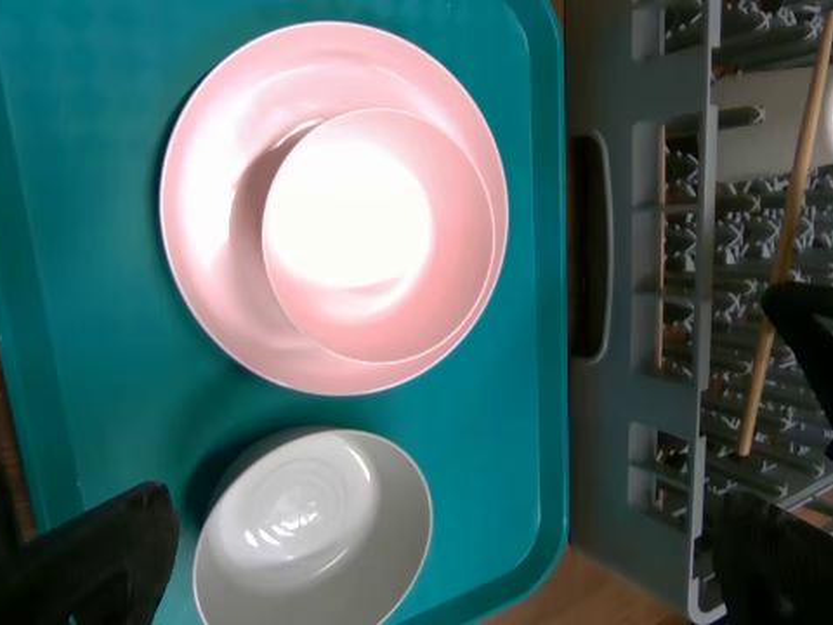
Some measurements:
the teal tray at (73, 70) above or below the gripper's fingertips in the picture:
Above
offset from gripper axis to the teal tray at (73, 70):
Left 15.8 centimetres / up 6.1 centimetres
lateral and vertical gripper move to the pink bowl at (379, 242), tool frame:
Left 3.8 centimetres / down 2.9 centimetres
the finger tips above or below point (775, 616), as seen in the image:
Above
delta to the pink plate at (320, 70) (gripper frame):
Left 6.4 centimetres / up 5.8 centimetres / forward 23.4 centimetres
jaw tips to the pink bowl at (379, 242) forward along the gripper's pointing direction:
22.6 centimetres
